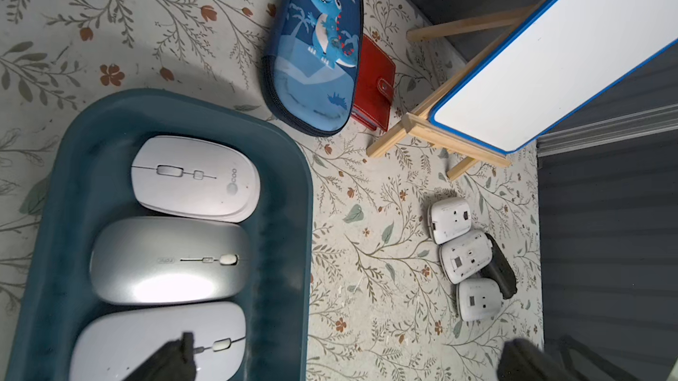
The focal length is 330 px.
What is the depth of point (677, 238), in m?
0.629
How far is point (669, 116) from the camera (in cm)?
69.1
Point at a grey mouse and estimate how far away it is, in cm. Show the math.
Pixel: (161, 260)
Opposite edges: (171, 217), (171, 303)
Size in pixels = 303 - 217 = 86 px
Real size ≈ 5.8 cm
Depth = focal length × real size / size in pixels = 330 × 5.8 / 86 = 22.3 cm
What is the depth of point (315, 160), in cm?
36.0
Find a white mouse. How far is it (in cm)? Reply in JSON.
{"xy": [479, 300], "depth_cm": 48.6}
